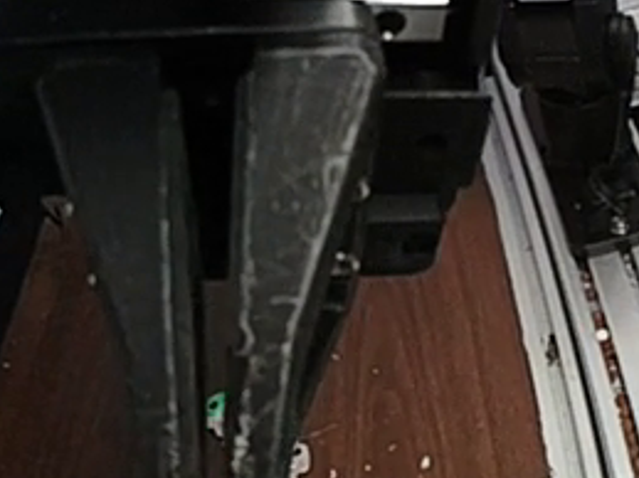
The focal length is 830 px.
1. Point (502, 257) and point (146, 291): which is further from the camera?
Point (502, 257).
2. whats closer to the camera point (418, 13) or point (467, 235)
Point (418, 13).
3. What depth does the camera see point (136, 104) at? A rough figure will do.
~5 inches.
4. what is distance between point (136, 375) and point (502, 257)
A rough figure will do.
~18 inches.
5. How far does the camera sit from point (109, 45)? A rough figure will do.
~5 inches.
